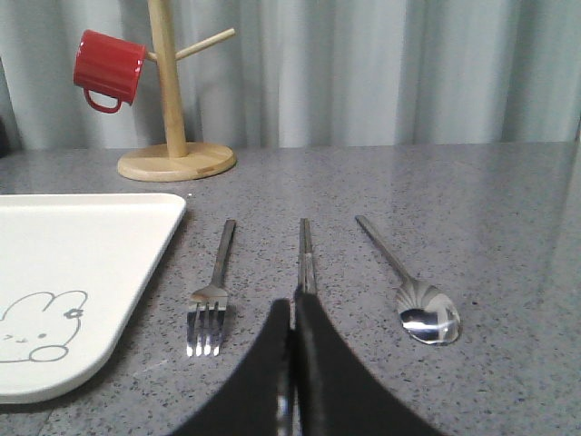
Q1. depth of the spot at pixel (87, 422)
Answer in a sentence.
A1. The spot at pixel (87, 422) is at a depth of 21.0 cm.

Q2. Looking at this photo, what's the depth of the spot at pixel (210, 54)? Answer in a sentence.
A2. The spot at pixel (210, 54) has a depth from the camera of 62.0 cm.

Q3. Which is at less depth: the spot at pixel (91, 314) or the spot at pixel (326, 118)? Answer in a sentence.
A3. Of the spot at pixel (91, 314) and the spot at pixel (326, 118), the camera is closer to the spot at pixel (91, 314).

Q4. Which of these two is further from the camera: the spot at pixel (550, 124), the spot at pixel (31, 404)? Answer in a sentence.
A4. Of the spot at pixel (550, 124) and the spot at pixel (31, 404), the more remote from the camera is the spot at pixel (550, 124).

